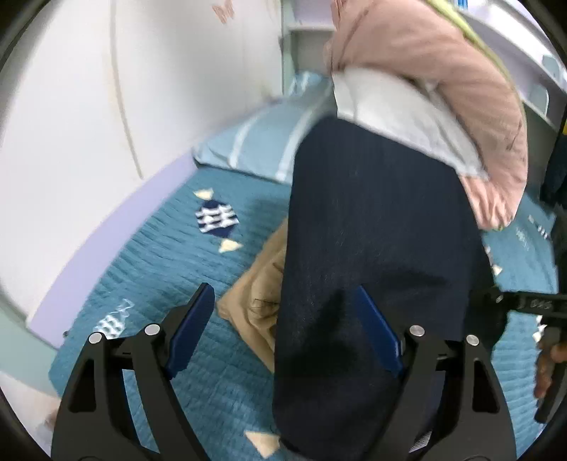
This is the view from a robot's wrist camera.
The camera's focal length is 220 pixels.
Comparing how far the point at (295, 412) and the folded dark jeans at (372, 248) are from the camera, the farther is the folded dark jeans at (372, 248).
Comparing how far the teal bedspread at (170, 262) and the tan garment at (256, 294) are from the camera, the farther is the teal bedspread.
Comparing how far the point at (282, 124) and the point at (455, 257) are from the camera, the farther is the point at (282, 124).
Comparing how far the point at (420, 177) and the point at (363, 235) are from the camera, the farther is the point at (420, 177).
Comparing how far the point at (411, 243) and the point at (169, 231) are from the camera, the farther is the point at (169, 231).
